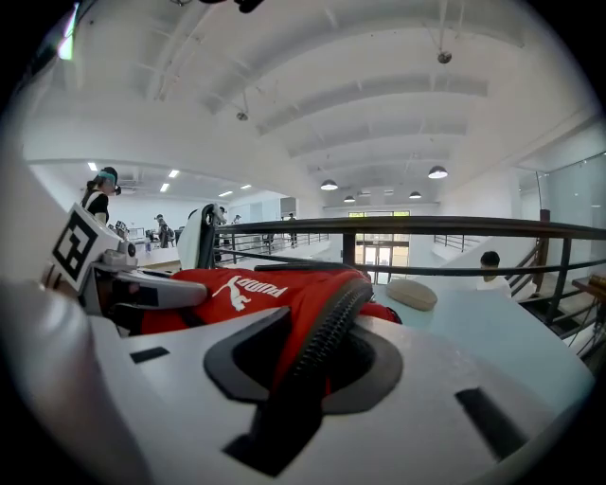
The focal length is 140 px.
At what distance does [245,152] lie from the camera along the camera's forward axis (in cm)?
332.9

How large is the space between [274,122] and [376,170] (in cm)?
429.7

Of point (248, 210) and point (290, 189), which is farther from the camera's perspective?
point (248, 210)

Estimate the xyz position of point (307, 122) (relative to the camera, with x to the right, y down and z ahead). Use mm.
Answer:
(91, -3107, 3218)

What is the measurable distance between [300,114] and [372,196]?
14.995 ft

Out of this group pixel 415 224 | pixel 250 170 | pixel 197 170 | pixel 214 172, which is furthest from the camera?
pixel 250 170

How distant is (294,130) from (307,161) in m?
1.733

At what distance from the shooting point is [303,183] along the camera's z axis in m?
5.783

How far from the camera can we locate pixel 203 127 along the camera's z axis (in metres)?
2.220

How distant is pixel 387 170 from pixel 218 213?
627.0 cm

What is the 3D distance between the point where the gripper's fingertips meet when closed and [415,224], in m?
0.627

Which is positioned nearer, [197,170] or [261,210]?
[197,170]

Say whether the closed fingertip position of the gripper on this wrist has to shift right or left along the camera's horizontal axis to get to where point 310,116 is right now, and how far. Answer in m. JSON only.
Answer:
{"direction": "right", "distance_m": 0.164}

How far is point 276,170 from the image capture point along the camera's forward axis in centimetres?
438.8

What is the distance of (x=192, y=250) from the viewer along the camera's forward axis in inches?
30.10

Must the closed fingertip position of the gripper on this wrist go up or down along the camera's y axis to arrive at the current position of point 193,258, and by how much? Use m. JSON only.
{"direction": "down", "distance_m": 0.071}

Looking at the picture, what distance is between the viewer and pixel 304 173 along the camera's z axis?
224.72 inches

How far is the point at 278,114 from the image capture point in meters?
2.845

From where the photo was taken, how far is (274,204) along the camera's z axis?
6.304 metres

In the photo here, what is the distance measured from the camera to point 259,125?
3195 mm

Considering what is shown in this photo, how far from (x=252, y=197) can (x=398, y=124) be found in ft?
20.866

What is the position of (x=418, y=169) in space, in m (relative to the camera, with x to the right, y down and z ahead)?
(4.461, -2.682, 4.319)

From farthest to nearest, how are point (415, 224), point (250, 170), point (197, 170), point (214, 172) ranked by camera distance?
point (250, 170) → point (214, 172) → point (197, 170) → point (415, 224)

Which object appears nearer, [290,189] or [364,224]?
[364,224]

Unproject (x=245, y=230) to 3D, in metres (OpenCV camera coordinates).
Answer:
(-0.430, -0.056, 1.009)

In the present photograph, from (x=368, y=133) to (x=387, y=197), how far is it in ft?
11.206

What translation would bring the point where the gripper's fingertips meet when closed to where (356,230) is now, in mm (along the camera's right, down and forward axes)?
(253, -89, 537)
